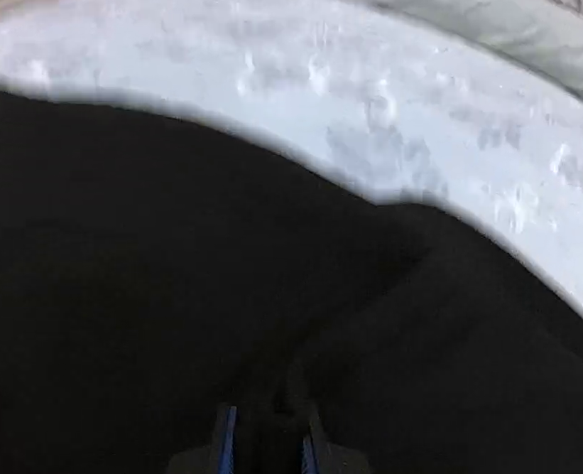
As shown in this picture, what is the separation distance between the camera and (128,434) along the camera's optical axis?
12.2 cm

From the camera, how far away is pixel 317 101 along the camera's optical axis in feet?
1.163

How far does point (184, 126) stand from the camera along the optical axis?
0.238 metres

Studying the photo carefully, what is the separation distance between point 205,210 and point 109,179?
2.14 inches

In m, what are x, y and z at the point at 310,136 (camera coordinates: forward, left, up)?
(0.308, -0.014, 0.071)

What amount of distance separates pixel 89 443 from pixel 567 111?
0.675 metres

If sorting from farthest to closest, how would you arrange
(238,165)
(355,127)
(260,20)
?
1. (260,20)
2. (355,127)
3. (238,165)

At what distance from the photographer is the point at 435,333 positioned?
16.6 cm

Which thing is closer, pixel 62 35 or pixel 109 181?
pixel 109 181

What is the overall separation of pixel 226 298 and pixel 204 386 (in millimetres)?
38

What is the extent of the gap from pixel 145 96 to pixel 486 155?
10.97 inches

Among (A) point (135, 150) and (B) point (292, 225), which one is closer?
(B) point (292, 225)

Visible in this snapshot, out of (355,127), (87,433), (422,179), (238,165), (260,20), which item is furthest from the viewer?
(260,20)

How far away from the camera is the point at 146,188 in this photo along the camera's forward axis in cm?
20.3

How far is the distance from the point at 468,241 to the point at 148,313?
159 mm

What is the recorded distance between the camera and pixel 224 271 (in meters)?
0.176

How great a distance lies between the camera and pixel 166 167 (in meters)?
0.214

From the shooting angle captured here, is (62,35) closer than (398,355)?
No

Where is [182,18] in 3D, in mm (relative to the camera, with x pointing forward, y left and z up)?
(517, 136, 293)

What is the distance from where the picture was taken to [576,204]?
12.55 inches

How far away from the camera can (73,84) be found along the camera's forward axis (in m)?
0.338

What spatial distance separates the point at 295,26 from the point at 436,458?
1.773 ft

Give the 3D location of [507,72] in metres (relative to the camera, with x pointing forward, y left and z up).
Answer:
(0.595, -0.333, 0.266)
